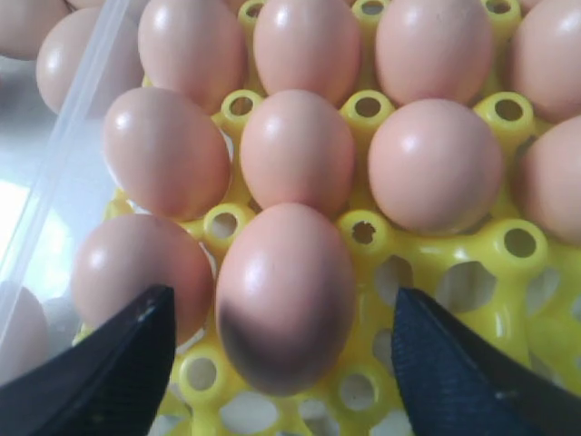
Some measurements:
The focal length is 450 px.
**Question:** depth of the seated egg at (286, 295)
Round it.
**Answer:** 4 in

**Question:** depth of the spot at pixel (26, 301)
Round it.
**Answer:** 6 in

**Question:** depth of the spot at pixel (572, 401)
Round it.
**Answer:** 3 in

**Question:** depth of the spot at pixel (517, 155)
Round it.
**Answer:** 6 in

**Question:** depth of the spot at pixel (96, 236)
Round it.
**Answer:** 5 in

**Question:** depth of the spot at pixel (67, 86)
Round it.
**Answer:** 8 in

